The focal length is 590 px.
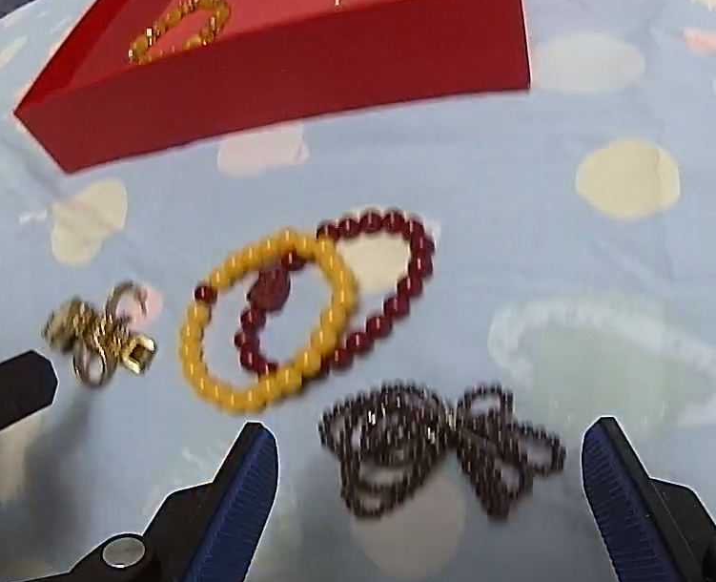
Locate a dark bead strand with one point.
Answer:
[438,444]

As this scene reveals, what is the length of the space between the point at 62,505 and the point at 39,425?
37mm

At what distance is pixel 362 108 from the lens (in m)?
0.23

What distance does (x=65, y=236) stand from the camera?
0.847 ft

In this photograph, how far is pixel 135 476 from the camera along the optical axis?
17.6cm

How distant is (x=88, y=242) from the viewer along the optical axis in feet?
0.82

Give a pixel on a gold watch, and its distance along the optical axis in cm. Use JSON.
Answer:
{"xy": [99, 339], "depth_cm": 21.0}

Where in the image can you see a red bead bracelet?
(390,277)

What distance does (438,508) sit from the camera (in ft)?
0.47

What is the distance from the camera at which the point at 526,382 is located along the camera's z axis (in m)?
0.15

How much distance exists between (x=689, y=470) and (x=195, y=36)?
32.4 cm

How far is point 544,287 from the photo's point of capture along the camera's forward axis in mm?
166

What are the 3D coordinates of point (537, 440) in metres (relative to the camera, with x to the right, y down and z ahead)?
(0.045, 0.039, 0.143)

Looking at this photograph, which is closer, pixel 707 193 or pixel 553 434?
pixel 553 434

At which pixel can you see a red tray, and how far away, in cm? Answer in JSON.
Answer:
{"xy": [285, 86], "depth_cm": 22.7}

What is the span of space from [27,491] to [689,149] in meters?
0.27

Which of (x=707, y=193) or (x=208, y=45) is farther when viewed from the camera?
(x=208, y=45)

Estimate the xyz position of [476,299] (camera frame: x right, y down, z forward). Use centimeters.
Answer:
(3.5, 0.2, 17.2)

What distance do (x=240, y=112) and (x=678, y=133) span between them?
174 mm

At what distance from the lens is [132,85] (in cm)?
23.1

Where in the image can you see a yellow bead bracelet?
[266, 324]

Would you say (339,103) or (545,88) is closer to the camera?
(545,88)
